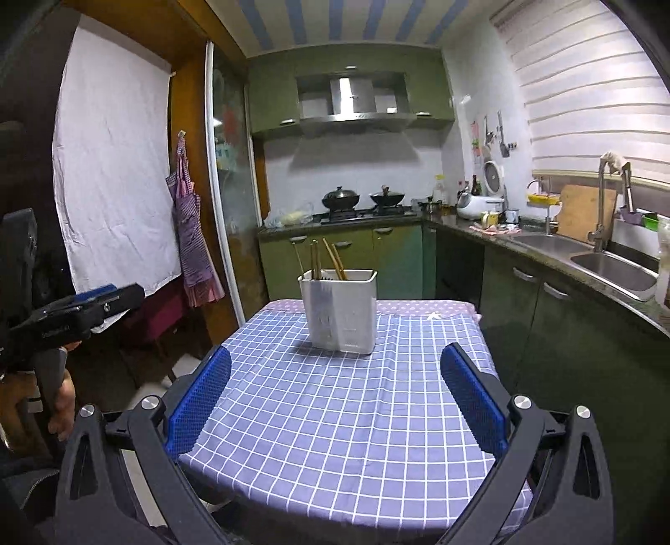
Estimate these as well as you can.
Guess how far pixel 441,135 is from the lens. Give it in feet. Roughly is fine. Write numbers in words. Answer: seven feet
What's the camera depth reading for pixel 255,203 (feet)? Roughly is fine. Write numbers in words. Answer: seven feet
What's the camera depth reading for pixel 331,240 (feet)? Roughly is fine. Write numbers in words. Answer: six feet
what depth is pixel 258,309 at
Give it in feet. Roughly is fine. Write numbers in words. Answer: six feet
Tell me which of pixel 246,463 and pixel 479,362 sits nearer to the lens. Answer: pixel 246,463
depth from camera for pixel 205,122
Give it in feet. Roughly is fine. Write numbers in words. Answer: four feet
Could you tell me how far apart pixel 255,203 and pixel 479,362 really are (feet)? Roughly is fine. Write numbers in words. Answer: seven feet
